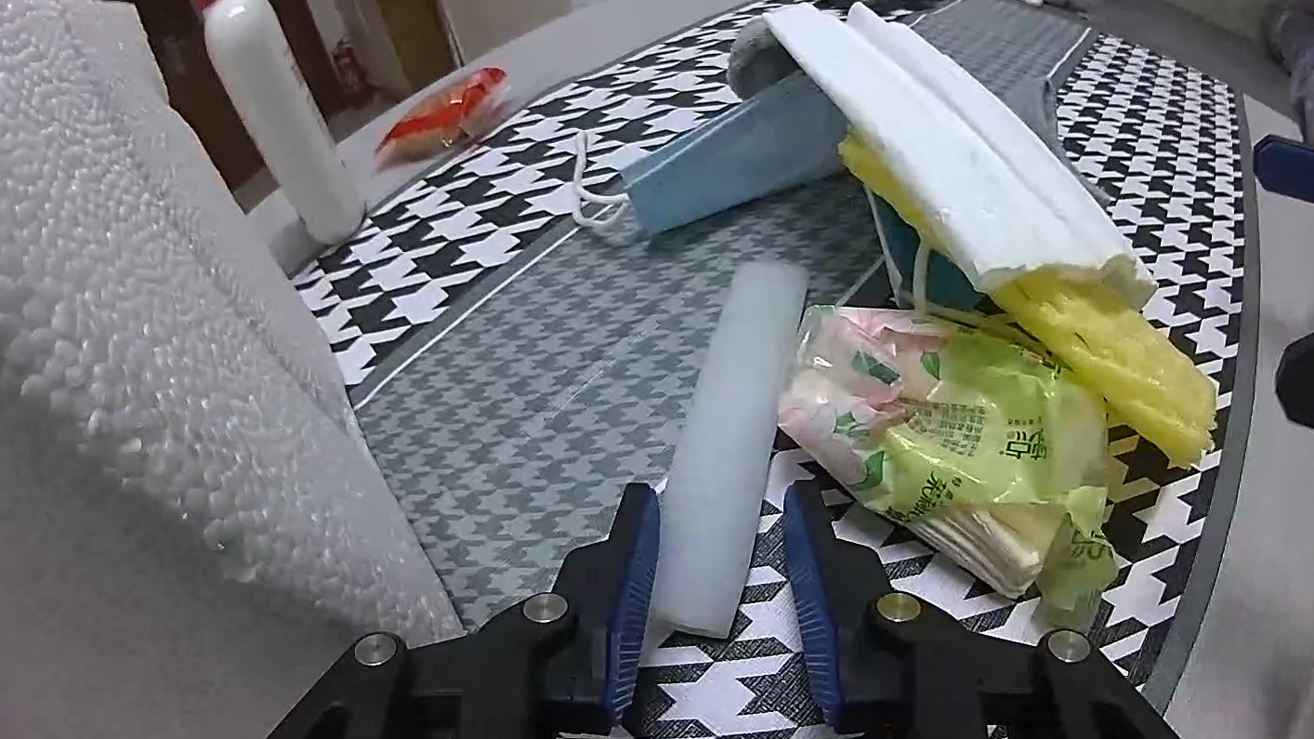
Question: Tap the long white foam strip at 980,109 on its side nearest the tall white styrofoam block at 722,457. Does it scoot right or left as the camera sees it?
Answer: right

Question: Using only one horizontal arrow key, which one, left or right, walks a crosshair from the long white foam strip onto the tall white styrofoam block at 722,457?
Answer: left

